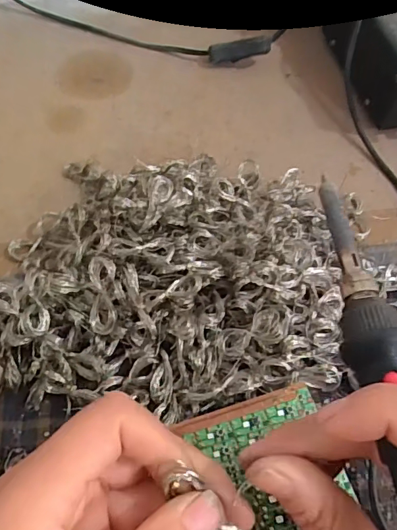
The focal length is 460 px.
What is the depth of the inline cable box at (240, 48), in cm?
45.7
